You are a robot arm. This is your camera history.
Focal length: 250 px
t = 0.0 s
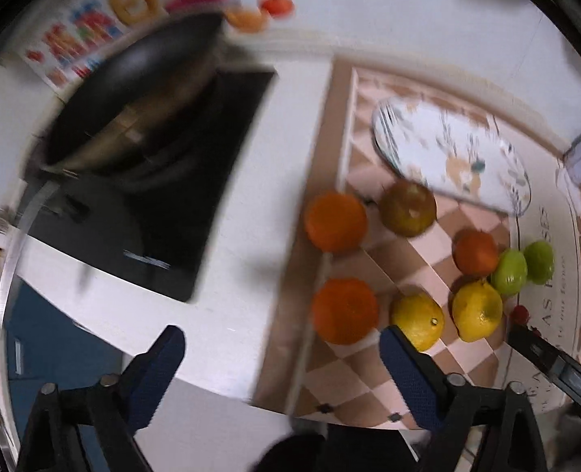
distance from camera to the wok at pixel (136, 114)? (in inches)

6.6 in

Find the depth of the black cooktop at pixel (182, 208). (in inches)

11.6 in

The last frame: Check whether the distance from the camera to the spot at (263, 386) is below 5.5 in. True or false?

false

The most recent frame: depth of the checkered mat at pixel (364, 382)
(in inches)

8.8 in

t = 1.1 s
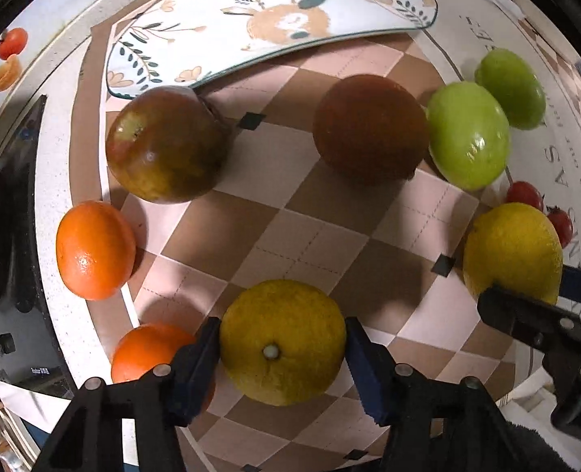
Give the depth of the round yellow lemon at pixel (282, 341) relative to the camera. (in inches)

3.3 in

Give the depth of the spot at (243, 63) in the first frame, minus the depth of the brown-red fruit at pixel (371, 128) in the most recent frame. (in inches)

12.0 in

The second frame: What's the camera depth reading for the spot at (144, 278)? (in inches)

5.5 in

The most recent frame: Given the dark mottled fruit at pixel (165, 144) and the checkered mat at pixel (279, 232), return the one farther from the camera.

the checkered mat

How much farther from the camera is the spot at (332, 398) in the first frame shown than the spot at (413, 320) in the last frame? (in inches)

3.7 in

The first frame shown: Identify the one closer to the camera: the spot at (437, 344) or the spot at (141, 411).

the spot at (141, 411)

